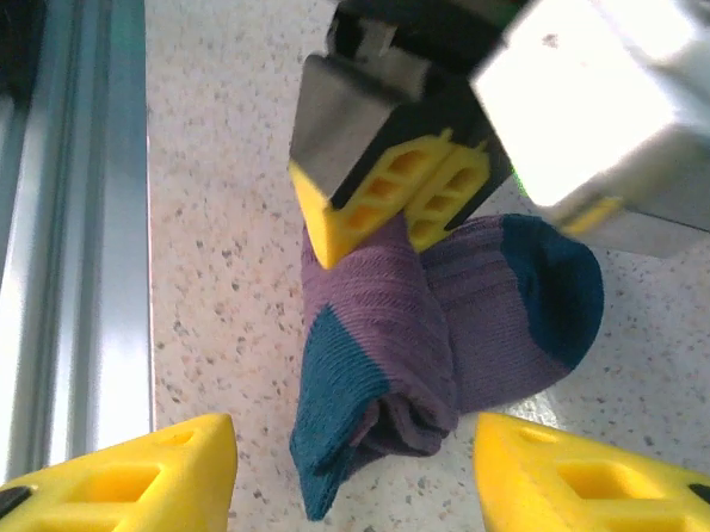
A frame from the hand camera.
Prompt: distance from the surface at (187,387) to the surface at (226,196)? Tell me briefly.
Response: 0.091m

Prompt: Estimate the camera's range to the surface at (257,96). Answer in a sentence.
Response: The camera is 0.258m from the surface at (257,96).

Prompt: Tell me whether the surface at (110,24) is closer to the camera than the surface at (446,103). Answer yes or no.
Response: No

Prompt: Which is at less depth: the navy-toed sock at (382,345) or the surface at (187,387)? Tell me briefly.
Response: The navy-toed sock at (382,345), I think.

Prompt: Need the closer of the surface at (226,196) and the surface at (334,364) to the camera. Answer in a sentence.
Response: It's the surface at (334,364).

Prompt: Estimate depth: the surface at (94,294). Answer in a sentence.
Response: The surface at (94,294) sits about 0.206m away.

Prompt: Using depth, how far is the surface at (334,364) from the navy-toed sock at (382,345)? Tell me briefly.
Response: About 0.014m, straight-line.

